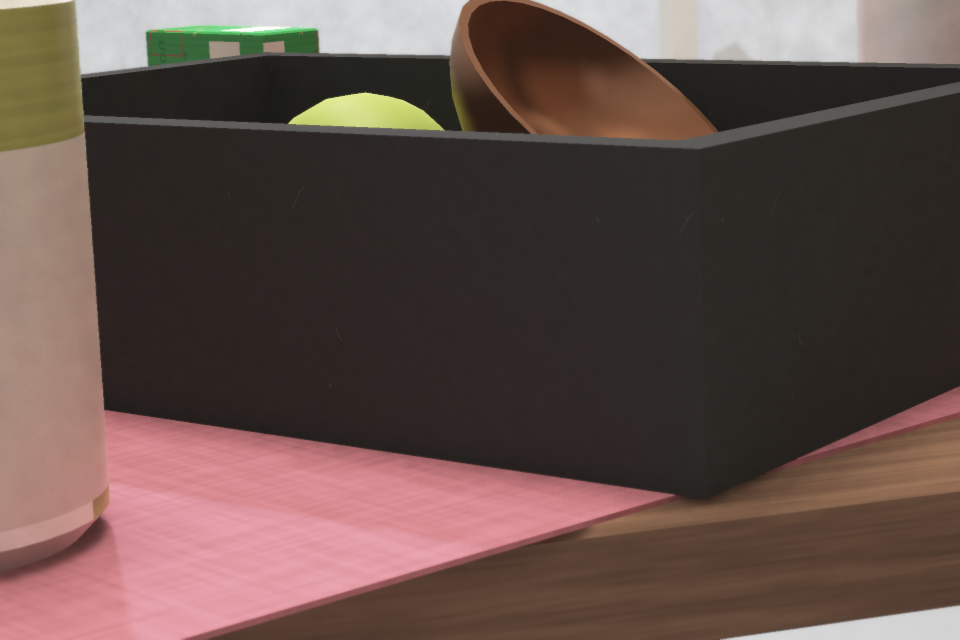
**Which one's nearer, the point at 420,115 or the point at 713,627?**
The point at 713,627.

**Compute the depth of the point at 638,424 in camera coordinates. Report lengths in cm.**
49.9 centimeters.

**Which is nearer in depth, the point at 114,459 or the point at 639,50?**
The point at 114,459.

**How far away does the point at 646,570 sit from the point where this was shot, in cm?**
48.4 centimeters.

**Find the distance between the point at 713,627 and the point at 114,459. Report lengths in cm.**
15.1 centimeters.

**Estimate how far from the lens the point at 42,332 is. Report lengths in cm.**
45.3 centimeters.

